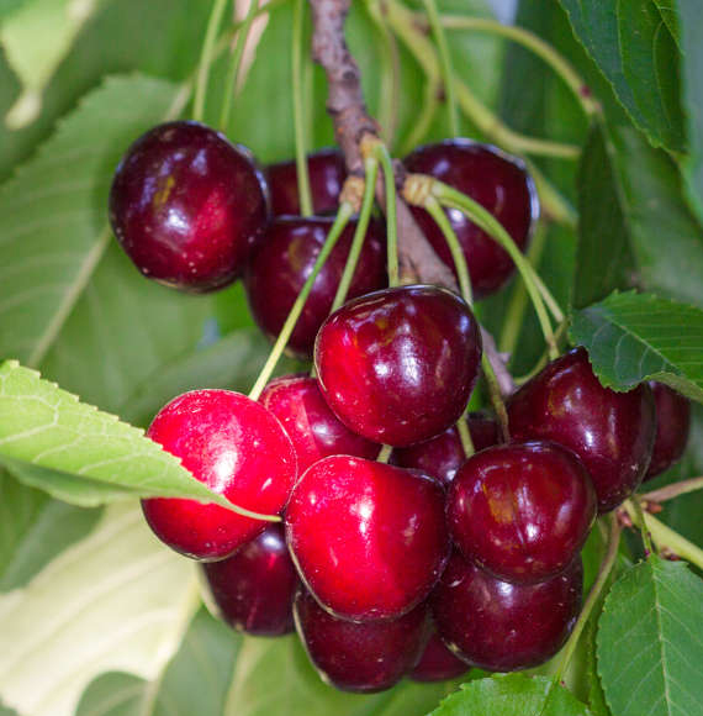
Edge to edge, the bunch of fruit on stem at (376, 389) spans 9 cm.
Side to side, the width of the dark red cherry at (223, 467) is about 2 cm.
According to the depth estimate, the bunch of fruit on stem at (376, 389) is 20 cm from the camera.
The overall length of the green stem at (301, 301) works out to 3 cm.
